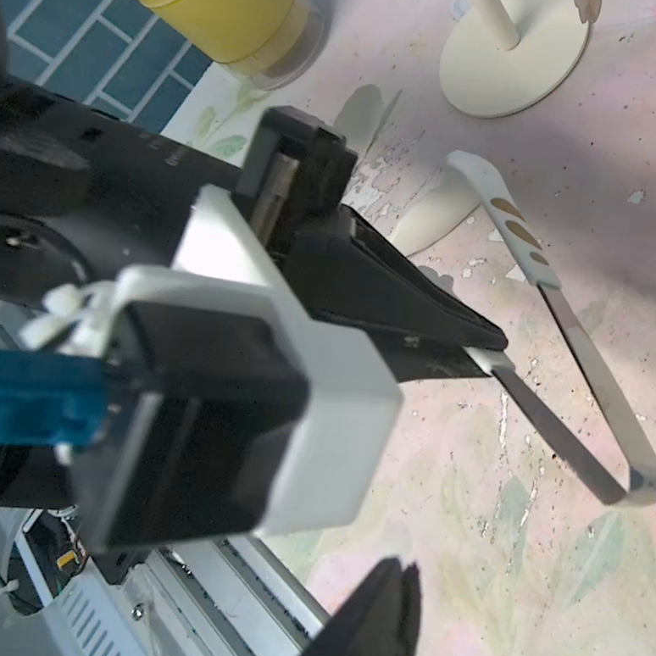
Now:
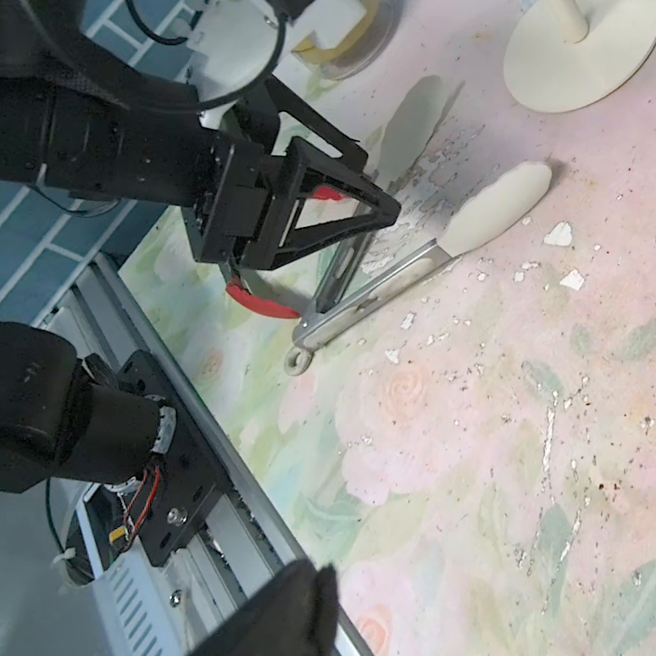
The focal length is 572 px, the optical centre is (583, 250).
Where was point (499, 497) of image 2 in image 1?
[460, 477]
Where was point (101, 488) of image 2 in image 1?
[43, 515]
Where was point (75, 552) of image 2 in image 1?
[19, 583]
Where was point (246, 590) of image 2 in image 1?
[216, 594]
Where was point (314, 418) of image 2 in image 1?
hidden
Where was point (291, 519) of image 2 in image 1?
hidden
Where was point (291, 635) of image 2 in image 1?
on the gripper
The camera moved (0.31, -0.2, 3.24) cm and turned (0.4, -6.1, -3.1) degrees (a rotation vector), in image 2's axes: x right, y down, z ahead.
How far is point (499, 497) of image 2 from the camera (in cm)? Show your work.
Match in image 1: (460, 477)
Lens distortion: small, but non-square pixels can throw off triangulation
Estimated depth: about 32.9 cm
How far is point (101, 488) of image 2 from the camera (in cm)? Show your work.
Match in image 1: (43, 515)
Lens distortion: small, but non-square pixels can throw off triangulation
Estimated depth: about 46.5 cm
